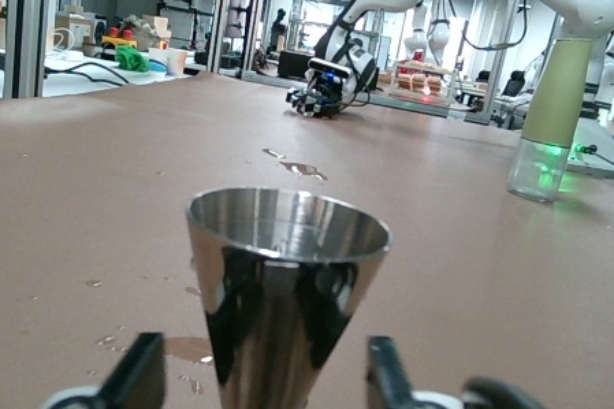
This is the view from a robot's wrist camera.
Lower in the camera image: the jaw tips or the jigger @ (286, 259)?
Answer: the jaw tips
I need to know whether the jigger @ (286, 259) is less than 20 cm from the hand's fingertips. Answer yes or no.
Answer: yes
